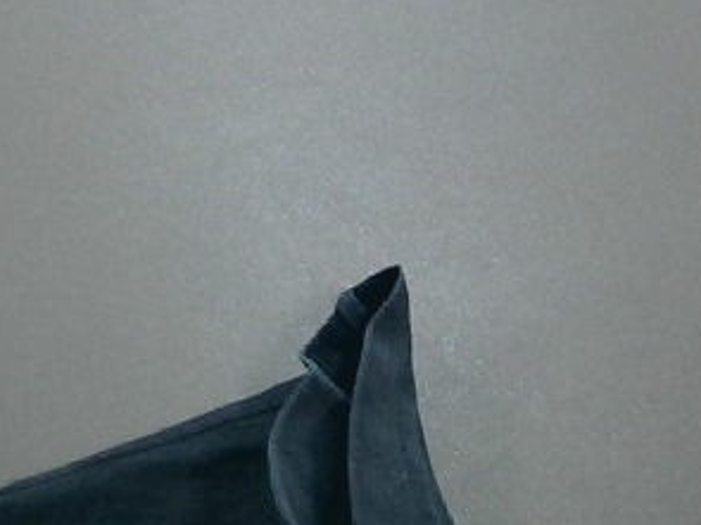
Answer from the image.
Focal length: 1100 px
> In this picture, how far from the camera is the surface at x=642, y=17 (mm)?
327 millimeters.
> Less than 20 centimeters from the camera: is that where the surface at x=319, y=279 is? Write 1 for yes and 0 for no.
0
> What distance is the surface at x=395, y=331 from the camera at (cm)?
26.2 centimeters.
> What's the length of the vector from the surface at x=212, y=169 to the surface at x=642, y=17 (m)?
0.136 meters.
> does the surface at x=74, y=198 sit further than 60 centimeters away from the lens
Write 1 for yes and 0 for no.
0
